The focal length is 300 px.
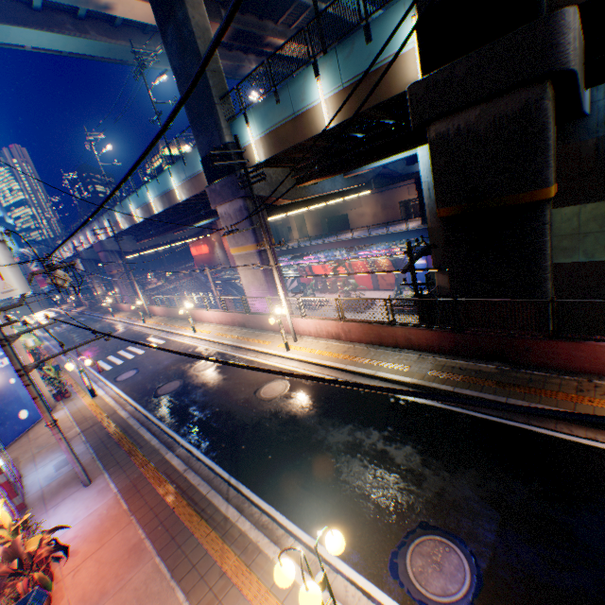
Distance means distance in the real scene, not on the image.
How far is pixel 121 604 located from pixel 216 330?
52.5 feet

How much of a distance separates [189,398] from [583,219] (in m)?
21.4

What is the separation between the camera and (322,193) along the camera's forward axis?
2189 centimetres

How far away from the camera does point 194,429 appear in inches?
441

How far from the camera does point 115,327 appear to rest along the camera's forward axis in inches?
1261

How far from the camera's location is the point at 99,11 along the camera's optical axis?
21.6m

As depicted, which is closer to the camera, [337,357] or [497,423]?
[497,423]

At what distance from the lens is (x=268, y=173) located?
722 inches

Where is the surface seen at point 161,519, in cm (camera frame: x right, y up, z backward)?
(-356, -546, -761)

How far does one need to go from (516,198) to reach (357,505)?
384 inches

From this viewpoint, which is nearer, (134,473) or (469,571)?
(469,571)

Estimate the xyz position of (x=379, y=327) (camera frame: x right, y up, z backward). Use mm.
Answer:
(3233, -1051, -12695)

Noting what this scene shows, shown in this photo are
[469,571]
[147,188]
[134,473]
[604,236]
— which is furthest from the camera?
[147,188]

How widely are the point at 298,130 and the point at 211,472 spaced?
570 inches

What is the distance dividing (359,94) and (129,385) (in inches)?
708

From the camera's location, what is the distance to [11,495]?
901cm

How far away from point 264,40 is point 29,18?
62.0ft

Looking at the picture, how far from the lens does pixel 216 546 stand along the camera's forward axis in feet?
21.6

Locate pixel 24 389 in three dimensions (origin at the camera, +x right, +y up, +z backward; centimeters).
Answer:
(-1313, -412, -1427)

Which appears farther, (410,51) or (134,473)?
(410,51)

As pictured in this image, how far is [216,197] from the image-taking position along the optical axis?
63.0 feet

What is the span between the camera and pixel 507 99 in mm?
8602

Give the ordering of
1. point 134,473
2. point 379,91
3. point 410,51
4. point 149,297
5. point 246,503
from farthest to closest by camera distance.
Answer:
point 149,297 > point 379,91 > point 410,51 > point 134,473 > point 246,503
